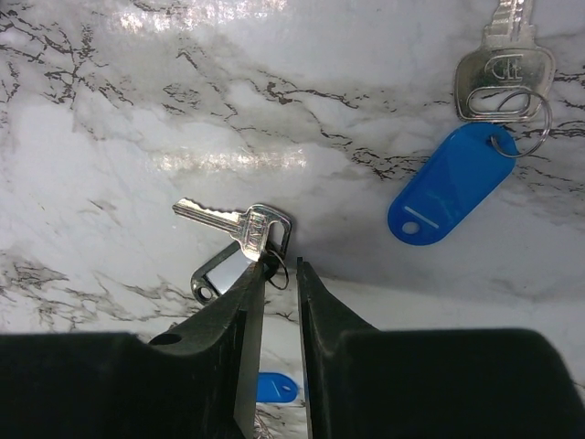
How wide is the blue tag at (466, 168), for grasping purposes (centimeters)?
2.2 cm
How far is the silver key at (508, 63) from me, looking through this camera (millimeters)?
98 mm
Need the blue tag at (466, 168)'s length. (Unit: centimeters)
4.9 cm
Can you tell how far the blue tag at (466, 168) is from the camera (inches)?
4.4 in
